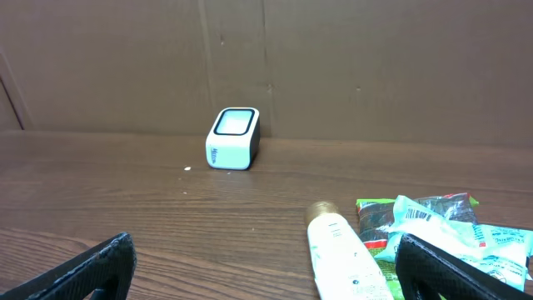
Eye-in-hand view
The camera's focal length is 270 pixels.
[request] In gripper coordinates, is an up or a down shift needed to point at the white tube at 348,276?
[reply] down
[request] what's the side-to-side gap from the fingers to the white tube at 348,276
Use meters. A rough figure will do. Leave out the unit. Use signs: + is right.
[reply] 0.08
